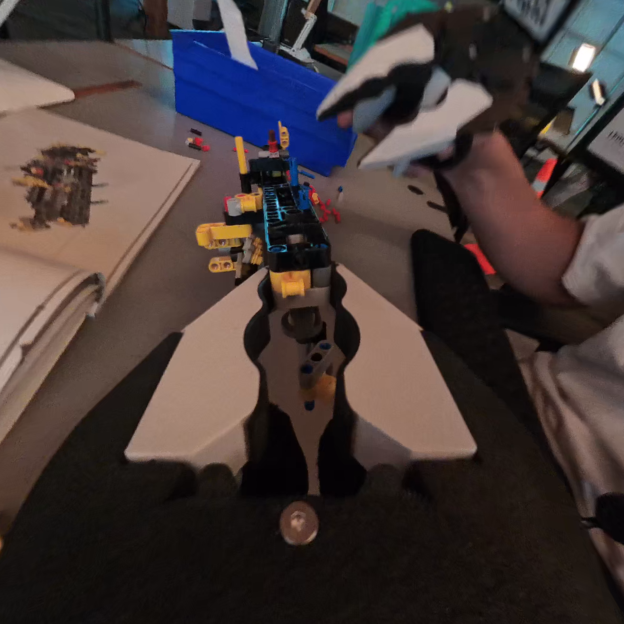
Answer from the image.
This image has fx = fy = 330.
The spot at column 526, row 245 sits 37.3 cm from the camera.
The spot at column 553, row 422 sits 34.1 cm from the camera.
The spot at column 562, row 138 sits 394.6 cm from the camera.
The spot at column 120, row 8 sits 384.1 cm from the camera.
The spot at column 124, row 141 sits 37.7 cm from the camera.
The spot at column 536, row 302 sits 49.4 cm from the camera.
